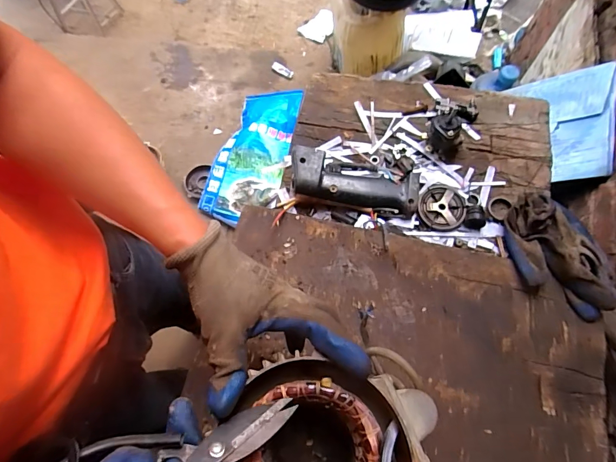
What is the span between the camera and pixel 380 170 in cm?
54.1

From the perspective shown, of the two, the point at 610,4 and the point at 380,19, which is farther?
the point at 380,19

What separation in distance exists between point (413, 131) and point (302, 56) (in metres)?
1.38

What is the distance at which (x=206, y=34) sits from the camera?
196.0 centimetres

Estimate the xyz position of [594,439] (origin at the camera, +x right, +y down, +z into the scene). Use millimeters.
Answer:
(319, 232, 427)

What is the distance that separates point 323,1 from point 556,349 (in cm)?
197.9

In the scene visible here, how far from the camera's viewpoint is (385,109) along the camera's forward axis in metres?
0.59

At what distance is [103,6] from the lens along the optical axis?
2.02m

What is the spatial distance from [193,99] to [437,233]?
56.55 inches

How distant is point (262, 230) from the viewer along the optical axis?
52.0 cm

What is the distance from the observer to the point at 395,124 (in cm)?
57.7

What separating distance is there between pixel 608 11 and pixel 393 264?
898 millimetres

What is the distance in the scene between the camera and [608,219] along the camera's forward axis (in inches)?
30.12

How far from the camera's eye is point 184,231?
31.9 cm

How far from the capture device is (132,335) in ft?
1.58

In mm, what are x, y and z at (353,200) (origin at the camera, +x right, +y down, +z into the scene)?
(61, -41, 516)

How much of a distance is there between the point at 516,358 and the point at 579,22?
945mm

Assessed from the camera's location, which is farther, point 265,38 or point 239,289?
point 265,38

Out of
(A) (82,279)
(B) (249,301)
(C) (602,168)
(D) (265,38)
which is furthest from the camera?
(D) (265,38)

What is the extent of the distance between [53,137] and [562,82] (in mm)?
1011

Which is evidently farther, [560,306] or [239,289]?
[560,306]

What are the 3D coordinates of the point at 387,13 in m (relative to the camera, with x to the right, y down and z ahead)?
(0.253, -0.688, 1.212)

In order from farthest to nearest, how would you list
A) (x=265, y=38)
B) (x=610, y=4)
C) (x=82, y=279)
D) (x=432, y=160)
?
(x=265, y=38)
(x=610, y=4)
(x=432, y=160)
(x=82, y=279)
